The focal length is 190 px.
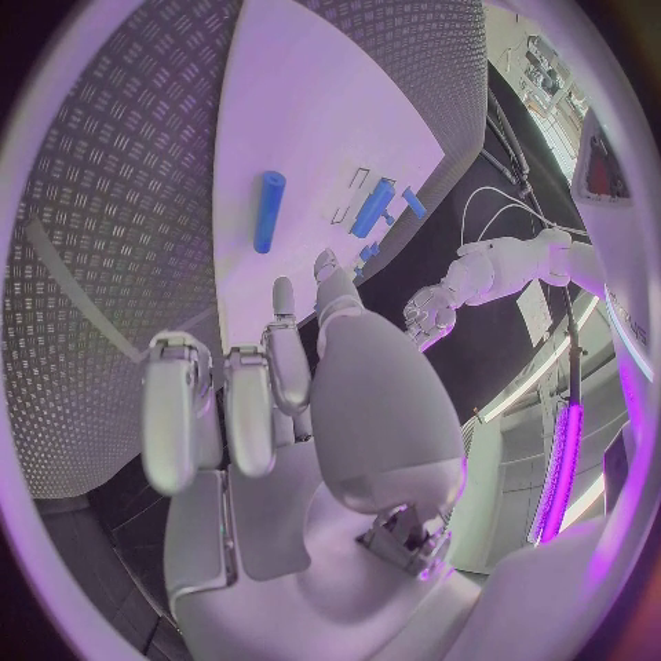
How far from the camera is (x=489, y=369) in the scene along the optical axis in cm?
87.2

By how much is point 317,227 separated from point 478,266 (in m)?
0.349

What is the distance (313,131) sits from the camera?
3.68 inches

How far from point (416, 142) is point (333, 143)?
0.477 feet

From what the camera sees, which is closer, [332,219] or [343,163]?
[343,163]

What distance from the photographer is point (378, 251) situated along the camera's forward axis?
1.179 feet

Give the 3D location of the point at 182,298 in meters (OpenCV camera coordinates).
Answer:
(-0.116, -0.021, 0.126)

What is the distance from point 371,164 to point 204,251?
0.167 meters

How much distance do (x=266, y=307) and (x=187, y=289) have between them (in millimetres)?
125

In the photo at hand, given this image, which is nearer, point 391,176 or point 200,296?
point 200,296

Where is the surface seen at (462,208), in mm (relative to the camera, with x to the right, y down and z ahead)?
(573, -405, 587)

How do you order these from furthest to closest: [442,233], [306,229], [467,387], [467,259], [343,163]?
[467,387]
[442,233]
[467,259]
[306,229]
[343,163]

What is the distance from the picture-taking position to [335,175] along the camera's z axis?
14.0 cm

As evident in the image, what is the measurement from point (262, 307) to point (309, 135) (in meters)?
0.176

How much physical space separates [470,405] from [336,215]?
1.314 m

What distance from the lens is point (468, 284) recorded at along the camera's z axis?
12.34 inches

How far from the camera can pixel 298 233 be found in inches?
6.73

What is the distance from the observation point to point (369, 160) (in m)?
0.151

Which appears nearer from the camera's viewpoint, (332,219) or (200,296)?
(200,296)

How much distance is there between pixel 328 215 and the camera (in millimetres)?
181

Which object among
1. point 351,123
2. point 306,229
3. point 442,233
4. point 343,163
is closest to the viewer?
point 351,123

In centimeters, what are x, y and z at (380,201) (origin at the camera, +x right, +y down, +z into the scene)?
(5.9, -10.7, 17.2)

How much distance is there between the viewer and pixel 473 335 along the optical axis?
2.945ft
